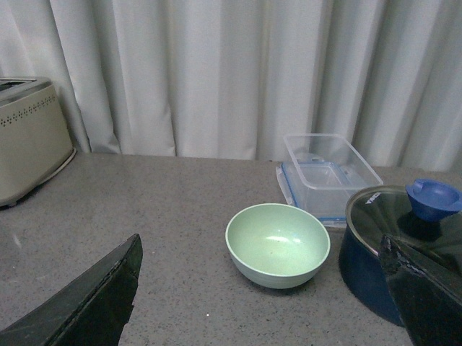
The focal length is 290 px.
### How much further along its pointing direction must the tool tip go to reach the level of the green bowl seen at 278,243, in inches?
Approximately 9.7 in.

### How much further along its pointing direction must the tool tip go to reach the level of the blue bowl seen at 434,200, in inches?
Approximately 7.4 in.

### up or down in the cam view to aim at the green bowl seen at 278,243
Down from the camera's view.

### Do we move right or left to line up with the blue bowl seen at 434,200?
My answer: right.

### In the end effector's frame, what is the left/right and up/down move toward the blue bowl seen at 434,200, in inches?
Move 8.6 in to the right and 4.4 in down.

